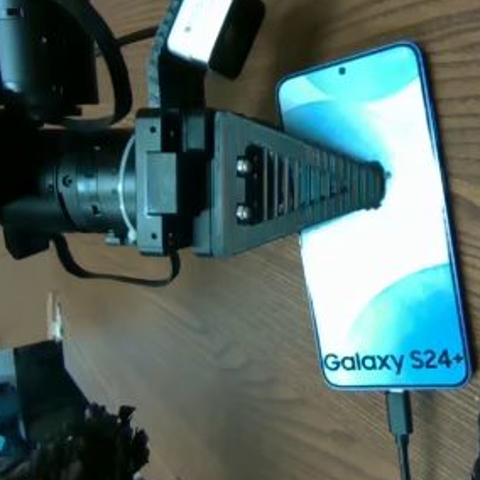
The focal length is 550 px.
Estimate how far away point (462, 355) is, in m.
0.246
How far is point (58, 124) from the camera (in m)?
0.280
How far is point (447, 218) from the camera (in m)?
0.245
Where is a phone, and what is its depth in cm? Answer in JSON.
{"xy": [357, 107], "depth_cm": 26.5}
